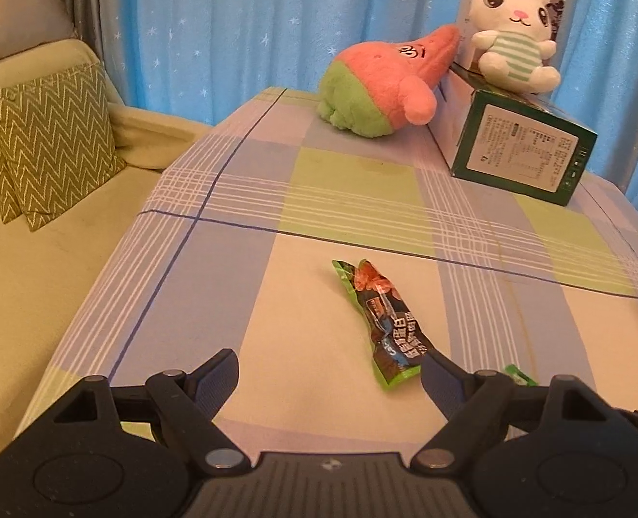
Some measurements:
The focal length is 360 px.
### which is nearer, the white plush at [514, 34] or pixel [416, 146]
the white plush at [514, 34]

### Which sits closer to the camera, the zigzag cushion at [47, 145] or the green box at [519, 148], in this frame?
the green box

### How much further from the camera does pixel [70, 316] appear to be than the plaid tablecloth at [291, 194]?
228 millimeters

